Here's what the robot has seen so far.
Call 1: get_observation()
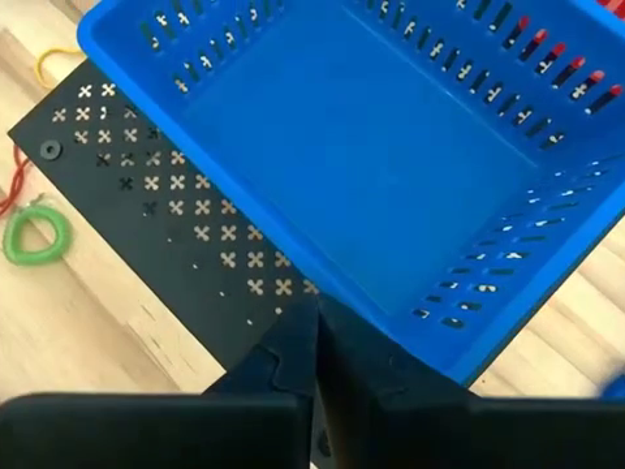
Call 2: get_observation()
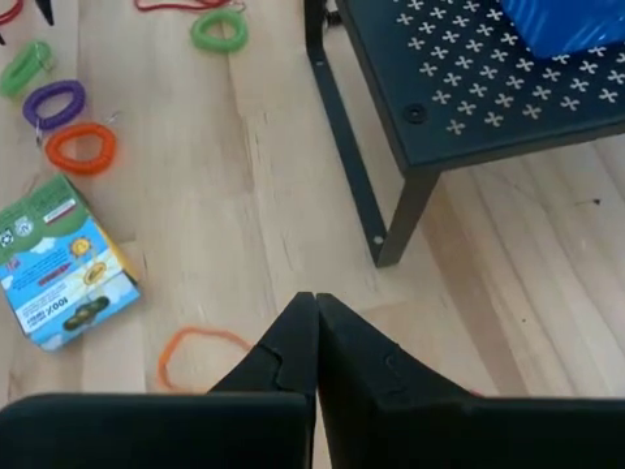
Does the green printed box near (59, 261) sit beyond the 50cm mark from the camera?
nope
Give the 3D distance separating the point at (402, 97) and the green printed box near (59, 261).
The straight-line distance between the point at (402, 97) and the green printed box near (59, 261) is 23.7cm.
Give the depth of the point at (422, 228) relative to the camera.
The point at (422, 228) is at a depth of 30.5cm.
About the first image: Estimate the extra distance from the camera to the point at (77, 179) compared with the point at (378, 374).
Measured from the camera, the point at (77, 179) sits behind the point at (378, 374) by 11.2cm.
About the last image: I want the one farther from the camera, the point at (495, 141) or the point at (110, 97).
Of the point at (495, 141) and the point at (110, 97), the one with the larger depth is the point at (110, 97).
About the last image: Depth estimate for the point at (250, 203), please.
Looking through the camera, the point at (250, 203) is about 31.4cm away.
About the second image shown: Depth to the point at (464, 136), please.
The camera is separated from the point at (464, 136) by 17.2cm.
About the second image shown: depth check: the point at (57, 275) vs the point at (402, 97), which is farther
Comparing the point at (57, 275) with the point at (402, 97), the object at greater depth is the point at (57, 275).
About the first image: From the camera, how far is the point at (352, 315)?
From where the picture was taken, the point at (352, 315) is about 8.9cm away.
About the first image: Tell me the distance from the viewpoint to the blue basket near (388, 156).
From the lens, the blue basket near (388, 156) is about 16.7cm away.
